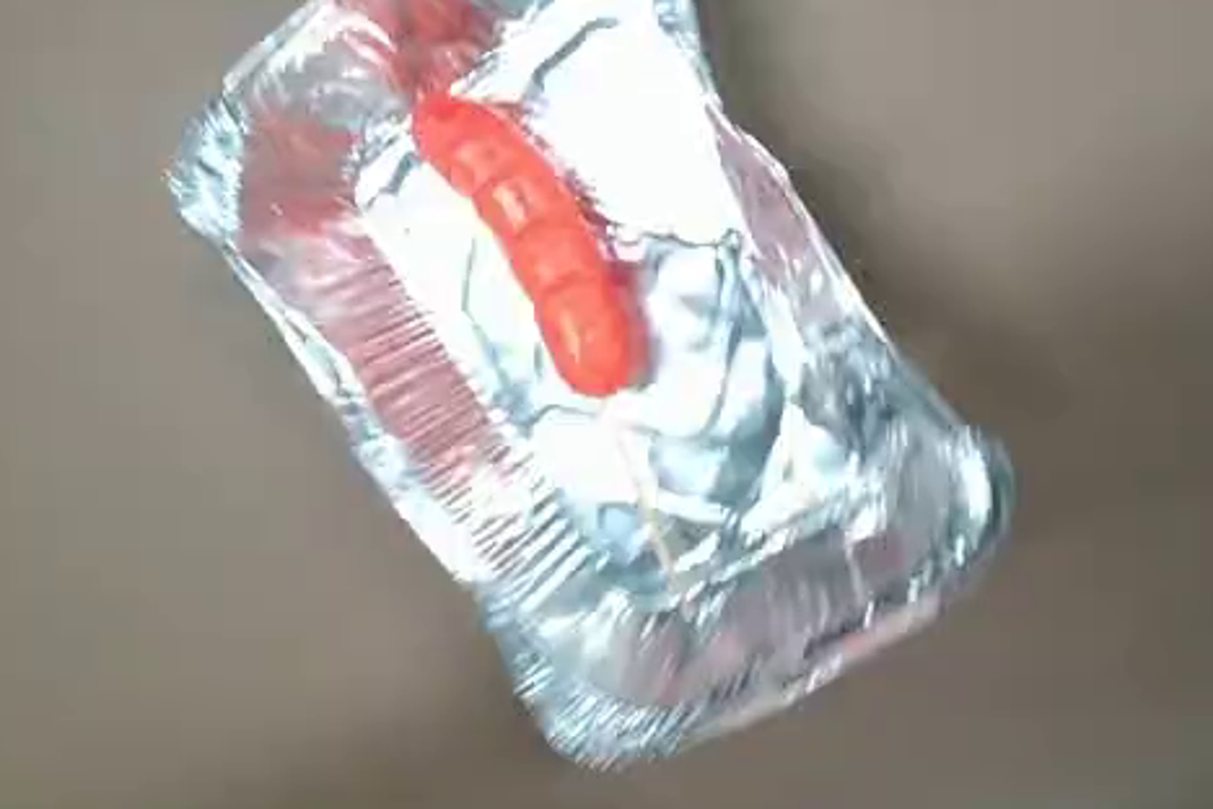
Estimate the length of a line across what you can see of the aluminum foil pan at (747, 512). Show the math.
True size ≈ 14.5 cm
Edge pixels: (374, 476), (794, 190)
Apparent size = √((794 - 374)² + (476 - 190)²) = 508 px
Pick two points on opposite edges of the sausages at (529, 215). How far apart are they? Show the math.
True size ≈ 10.0 cm
Edge pixels: (449, 88), (635, 382)
Apparent size = √((635 - 449)² + (382 - 88)²) = 348 px
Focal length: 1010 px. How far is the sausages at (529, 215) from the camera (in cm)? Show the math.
Distance from the camera = focal length · true size / apparent size = 1010 · 10.0 / 348 = 29.0 cm
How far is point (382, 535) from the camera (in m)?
0.358
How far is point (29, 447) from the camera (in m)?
0.364
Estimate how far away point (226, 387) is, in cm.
34.7
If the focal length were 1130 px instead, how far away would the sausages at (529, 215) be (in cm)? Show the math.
Distance from the camera = focal length · true size / apparent size = 1130 · 10.0 / 348 = 32.5 cm
